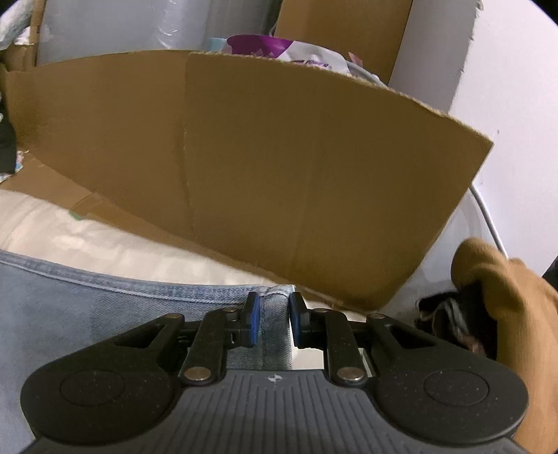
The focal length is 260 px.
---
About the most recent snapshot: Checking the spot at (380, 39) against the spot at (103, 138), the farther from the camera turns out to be the spot at (380, 39).
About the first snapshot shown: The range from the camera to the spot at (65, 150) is 33.1 cm.
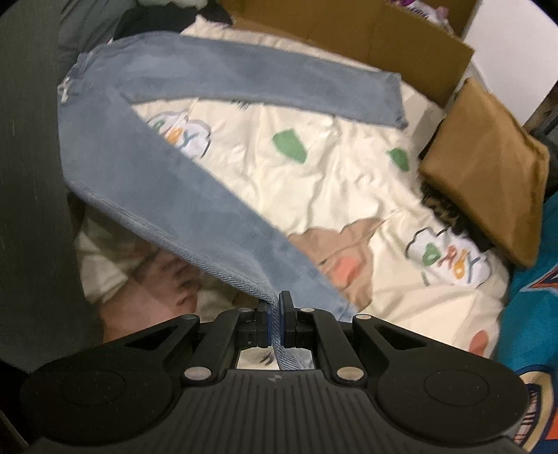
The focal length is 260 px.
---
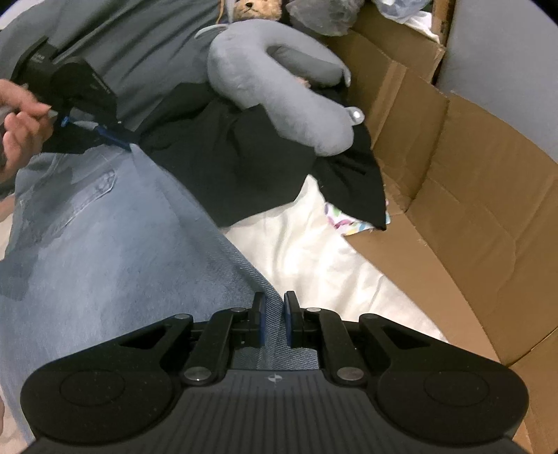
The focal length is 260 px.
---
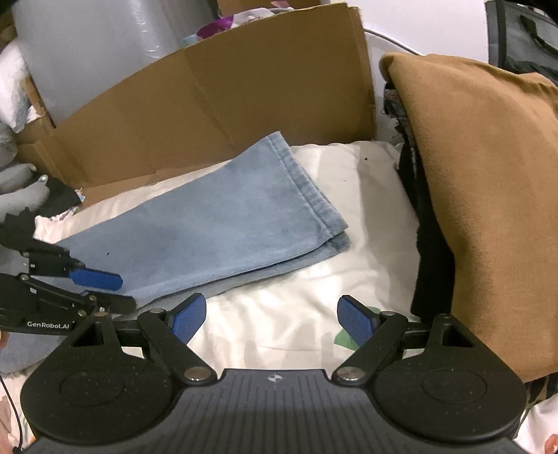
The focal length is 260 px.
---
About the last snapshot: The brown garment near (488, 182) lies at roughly 11.2 cm from the camera.
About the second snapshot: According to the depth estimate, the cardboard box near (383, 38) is 46.7 cm from the camera.
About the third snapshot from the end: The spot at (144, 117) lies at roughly 46.1 cm from the camera.
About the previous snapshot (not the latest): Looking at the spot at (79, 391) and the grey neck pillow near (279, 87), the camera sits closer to the spot at (79, 391).
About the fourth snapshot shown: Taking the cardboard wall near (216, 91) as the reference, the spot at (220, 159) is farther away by 10.5 cm.
